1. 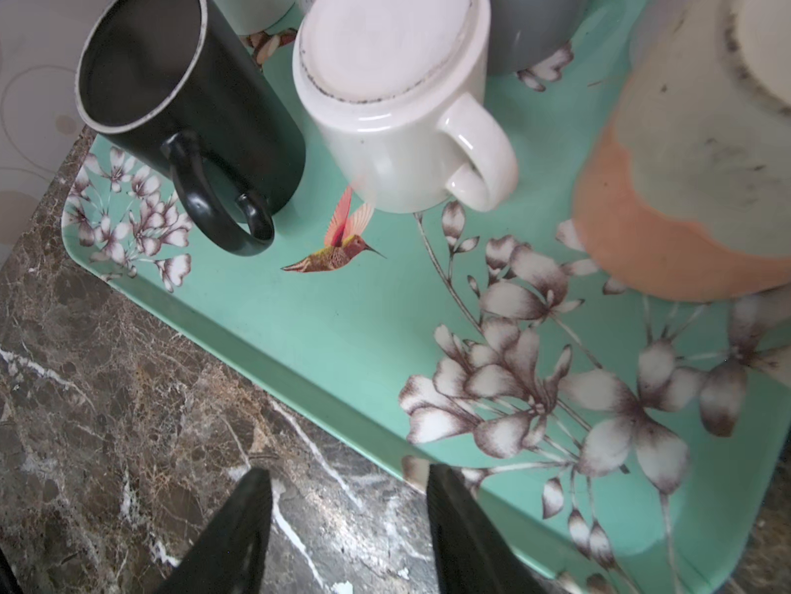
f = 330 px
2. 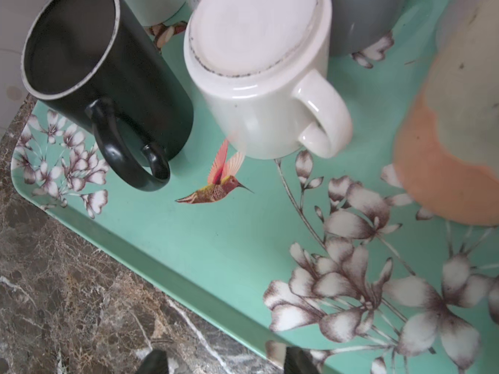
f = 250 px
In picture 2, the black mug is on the left.
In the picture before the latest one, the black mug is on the left.
